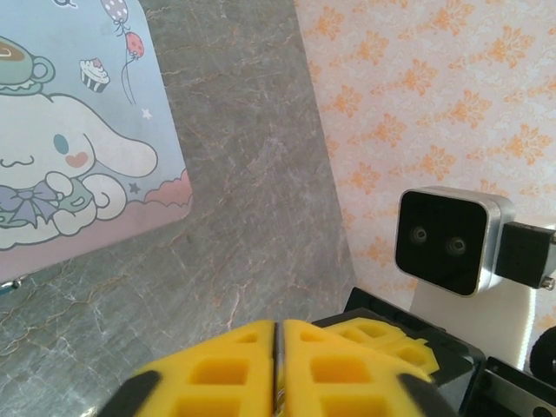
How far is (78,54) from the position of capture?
152 millimetres

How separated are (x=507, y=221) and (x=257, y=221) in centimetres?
27.0

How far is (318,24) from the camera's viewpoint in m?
0.618

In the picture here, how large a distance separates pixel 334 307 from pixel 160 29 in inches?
16.58

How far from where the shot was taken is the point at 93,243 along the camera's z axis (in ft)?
0.478

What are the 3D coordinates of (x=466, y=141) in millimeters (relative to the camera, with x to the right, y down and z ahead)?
(305, -108, 535)

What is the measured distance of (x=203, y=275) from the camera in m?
0.300

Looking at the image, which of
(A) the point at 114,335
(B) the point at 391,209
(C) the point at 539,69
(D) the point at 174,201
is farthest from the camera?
(B) the point at 391,209

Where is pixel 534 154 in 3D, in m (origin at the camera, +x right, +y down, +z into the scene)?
(0.383, -0.081, 0.497)

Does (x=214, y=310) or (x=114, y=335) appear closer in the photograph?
(x=114, y=335)

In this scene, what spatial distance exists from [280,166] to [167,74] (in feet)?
0.616

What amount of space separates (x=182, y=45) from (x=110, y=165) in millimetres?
214

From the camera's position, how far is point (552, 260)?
131 mm

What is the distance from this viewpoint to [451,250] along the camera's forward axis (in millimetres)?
143

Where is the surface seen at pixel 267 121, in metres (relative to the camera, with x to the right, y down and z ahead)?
(-0.008, -0.112, 0.433)

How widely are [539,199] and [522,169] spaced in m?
0.050

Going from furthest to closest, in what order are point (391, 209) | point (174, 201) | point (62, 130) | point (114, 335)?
point (391, 209), point (114, 335), point (174, 201), point (62, 130)

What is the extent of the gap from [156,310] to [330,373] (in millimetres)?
215

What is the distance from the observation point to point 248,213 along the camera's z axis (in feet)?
1.208

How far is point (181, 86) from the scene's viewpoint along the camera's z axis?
0.312 m

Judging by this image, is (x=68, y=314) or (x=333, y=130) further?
(x=333, y=130)

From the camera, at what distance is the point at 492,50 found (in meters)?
0.498

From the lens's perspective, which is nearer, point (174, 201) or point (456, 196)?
point (456, 196)
